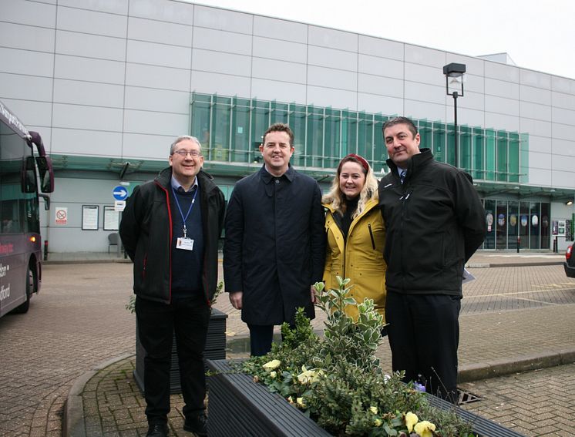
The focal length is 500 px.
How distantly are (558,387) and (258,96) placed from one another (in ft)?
86.8

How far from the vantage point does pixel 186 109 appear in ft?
91.3

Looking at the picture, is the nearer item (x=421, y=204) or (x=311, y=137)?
(x=421, y=204)

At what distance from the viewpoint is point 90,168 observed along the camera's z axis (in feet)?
83.9

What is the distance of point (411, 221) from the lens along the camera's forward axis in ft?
10.6

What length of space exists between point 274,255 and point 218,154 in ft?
81.8

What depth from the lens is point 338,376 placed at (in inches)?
86.7

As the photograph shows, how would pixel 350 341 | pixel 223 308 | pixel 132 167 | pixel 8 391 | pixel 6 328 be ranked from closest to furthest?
pixel 350 341, pixel 8 391, pixel 6 328, pixel 223 308, pixel 132 167

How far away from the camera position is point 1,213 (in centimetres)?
729

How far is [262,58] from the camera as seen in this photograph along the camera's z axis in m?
29.8

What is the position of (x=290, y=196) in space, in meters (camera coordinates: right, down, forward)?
(0.02, -0.16, 3.74)

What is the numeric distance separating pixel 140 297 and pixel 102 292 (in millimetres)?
9412

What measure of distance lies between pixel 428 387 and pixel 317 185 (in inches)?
63.8

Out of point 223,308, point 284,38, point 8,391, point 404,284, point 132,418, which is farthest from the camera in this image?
point 284,38

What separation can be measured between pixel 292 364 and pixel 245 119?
26.9 metres

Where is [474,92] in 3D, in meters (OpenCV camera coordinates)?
(13.36, -8.98, 36.06)

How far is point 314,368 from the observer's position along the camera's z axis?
2.52 m

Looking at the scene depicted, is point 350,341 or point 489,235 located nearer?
point 350,341

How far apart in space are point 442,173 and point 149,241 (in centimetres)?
203

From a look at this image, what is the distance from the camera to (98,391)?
15.2ft

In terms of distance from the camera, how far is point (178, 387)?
4.54m

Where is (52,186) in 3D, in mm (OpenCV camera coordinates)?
(-4773, -643, 10258)

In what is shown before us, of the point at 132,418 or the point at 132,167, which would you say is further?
the point at 132,167
